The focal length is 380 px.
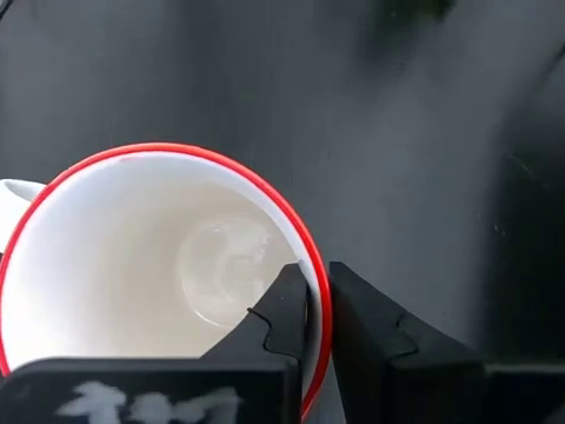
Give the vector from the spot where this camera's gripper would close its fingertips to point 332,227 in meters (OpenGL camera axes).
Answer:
(0.026, 0.008, -0.160)

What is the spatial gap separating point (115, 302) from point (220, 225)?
4.6cm

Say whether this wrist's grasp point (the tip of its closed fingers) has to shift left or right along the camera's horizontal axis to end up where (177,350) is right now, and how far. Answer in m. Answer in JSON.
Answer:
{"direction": "left", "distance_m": 0.048}

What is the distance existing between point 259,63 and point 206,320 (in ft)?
0.780

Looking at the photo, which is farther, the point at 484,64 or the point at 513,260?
the point at 484,64

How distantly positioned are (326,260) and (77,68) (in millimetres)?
268

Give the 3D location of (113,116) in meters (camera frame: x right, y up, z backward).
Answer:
(-0.138, 0.078, -0.308)

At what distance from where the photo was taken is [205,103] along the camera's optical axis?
1.011 ft

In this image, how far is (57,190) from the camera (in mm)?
105

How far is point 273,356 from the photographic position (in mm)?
57

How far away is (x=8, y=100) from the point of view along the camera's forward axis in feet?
1.039

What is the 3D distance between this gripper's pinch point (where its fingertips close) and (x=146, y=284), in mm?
69

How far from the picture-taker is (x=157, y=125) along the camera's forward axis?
0.995 feet

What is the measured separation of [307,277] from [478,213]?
220 millimetres

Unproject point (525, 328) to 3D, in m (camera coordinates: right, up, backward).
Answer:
(0.155, -0.074, -0.243)

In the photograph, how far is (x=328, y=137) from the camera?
29.4 cm

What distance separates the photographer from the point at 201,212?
138mm

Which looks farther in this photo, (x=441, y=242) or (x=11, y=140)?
(x=11, y=140)

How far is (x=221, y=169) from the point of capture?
0.096 meters

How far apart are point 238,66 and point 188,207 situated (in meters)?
0.222

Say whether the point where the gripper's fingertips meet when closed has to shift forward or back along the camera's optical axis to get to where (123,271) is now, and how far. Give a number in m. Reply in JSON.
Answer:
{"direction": "forward", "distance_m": 0.026}

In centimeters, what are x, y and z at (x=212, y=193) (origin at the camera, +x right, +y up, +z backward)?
(-2.3, 0.6, -12.3)

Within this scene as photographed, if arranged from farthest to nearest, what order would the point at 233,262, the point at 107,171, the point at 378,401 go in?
1. the point at 233,262
2. the point at 107,171
3. the point at 378,401

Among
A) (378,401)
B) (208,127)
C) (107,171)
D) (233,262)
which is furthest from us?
(208,127)

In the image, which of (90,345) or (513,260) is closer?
(90,345)

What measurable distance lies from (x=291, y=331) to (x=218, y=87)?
28.1 centimetres

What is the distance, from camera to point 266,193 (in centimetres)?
9.1
